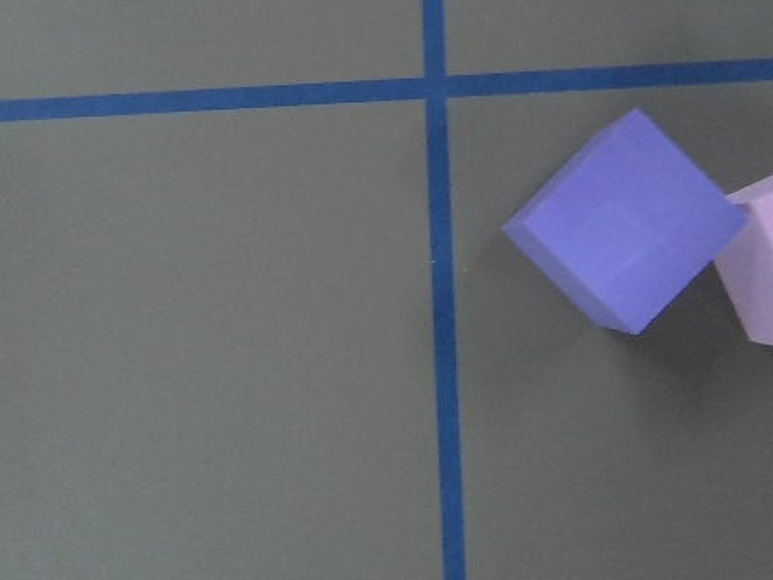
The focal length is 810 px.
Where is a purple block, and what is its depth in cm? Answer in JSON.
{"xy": [629, 222], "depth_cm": 30.5}
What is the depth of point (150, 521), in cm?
37.1
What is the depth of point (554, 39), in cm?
37.1
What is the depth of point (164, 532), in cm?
37.0
